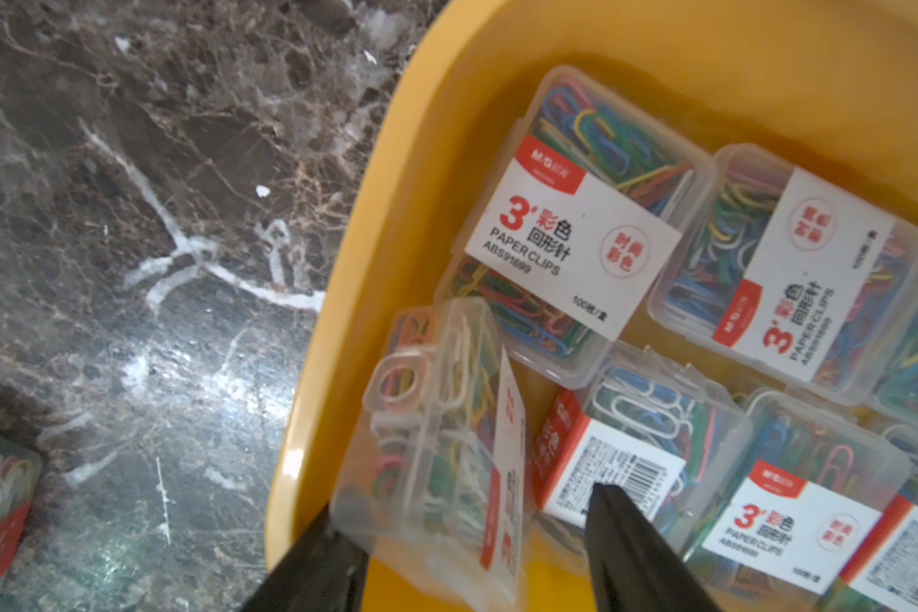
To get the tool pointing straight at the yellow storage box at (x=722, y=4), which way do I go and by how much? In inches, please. 1.7 in to the right; 3.7 in up
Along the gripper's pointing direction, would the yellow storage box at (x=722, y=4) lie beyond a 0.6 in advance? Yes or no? yes
